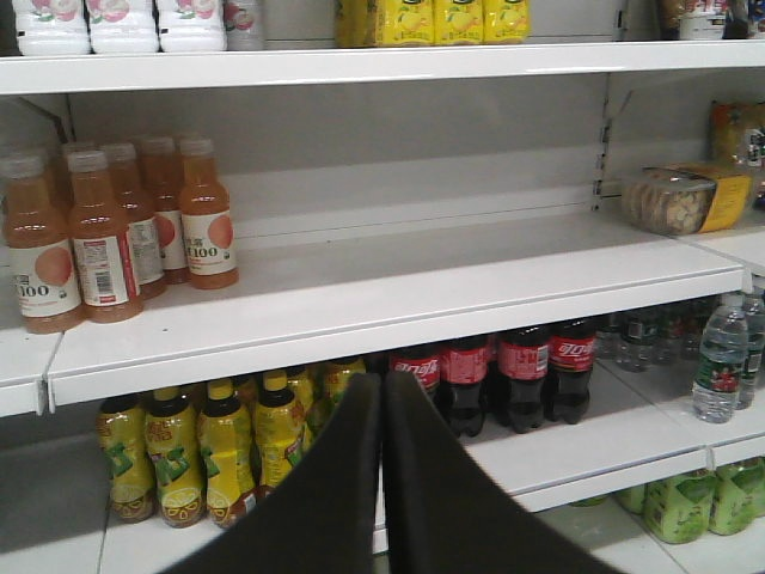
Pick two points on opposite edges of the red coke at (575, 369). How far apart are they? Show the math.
Physical size ≈ 6.7 cm
Edge pixels: (549, 367), (590, 371)
Size in the image = √((590 - 549)² + (371 - 367)²) = 41 px
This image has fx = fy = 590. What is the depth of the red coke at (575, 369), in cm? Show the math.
Distance = focal length × physical size / size in the image = 590 × 6.7 / 41 = 96.4 cm
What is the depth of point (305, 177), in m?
0.958
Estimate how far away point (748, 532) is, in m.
1.098
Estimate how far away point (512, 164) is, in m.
1.056
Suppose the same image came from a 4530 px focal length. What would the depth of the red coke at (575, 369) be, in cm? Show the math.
Distance = focal length × physical size / size in the image = 4530 × 6.7 / 41 = 740.3 cm
